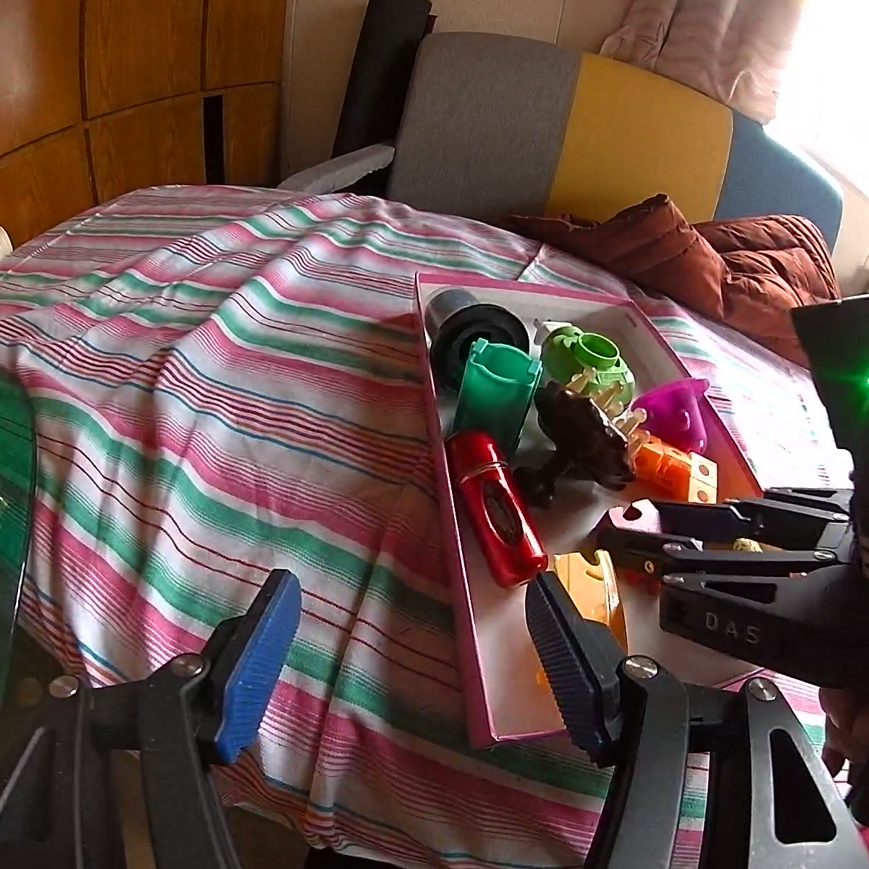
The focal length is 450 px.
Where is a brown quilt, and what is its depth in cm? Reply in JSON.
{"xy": [714, 262], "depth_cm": 38.7}
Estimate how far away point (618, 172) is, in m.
0.740
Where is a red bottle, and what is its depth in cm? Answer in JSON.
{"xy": [481, 478], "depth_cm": 18.5}
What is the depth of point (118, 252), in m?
0.397
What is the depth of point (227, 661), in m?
0.076
